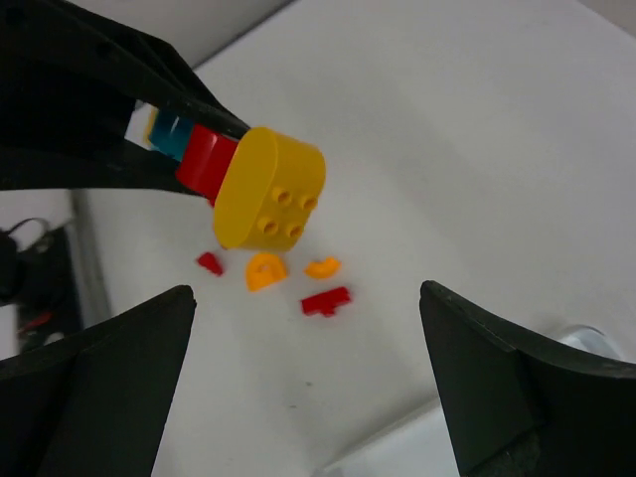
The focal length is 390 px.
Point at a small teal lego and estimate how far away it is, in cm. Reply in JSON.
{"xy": [169, 138], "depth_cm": 20.9}
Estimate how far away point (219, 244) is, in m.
0.497
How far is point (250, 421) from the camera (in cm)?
40.2
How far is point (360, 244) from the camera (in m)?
0.435
